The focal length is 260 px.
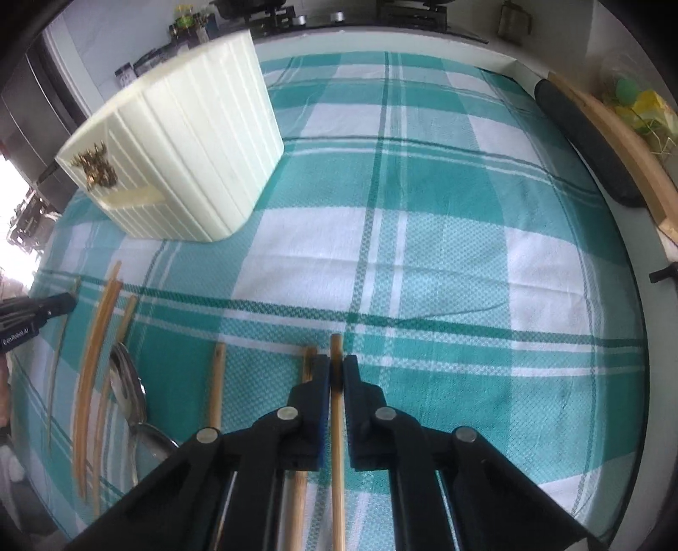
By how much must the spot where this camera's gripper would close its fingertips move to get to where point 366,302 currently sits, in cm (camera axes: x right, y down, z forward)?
(1.7, -3.1, 1.9)

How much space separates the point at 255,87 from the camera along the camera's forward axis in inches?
5.42

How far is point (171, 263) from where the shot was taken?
0.585 ft

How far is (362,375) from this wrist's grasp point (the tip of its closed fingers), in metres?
0.016

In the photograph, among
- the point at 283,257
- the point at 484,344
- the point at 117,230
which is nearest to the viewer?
the point at 484,344

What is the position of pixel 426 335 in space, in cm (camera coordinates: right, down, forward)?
(5.0, 2.3, 13.6)

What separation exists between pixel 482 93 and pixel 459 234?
29.6 cm

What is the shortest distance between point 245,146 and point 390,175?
0.111 m

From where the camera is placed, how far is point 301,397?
8.3 centimetres

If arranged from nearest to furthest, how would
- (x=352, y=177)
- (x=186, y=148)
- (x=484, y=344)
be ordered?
(x=186, y=148) → (x=484, y=344) → (x=352, y=177)

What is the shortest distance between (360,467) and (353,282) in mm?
108

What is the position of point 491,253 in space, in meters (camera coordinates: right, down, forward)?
(0.105, -0.027, 0.151)

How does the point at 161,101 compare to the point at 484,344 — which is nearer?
the point at 161,101

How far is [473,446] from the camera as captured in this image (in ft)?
0.177

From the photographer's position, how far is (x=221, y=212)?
159 mm

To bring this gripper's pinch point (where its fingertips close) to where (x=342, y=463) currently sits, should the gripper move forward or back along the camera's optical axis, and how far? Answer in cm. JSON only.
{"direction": "back", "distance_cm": 1.8}

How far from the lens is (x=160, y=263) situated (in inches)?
7.10

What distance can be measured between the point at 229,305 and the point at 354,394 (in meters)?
0.108

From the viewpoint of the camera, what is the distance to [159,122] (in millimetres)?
85

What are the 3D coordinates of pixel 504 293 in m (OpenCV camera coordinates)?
(0.106, 0.000, 0.139)

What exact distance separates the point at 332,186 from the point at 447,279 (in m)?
0.109

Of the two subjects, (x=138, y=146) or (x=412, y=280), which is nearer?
(x=138, y=146)

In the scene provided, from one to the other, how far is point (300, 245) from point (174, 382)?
0.412ft

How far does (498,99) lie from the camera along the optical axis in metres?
0.242

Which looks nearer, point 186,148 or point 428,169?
point 186,148

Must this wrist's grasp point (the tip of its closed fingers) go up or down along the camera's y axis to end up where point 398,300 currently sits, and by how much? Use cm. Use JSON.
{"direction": "up", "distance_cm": 3.2}

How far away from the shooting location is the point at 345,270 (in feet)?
0.517
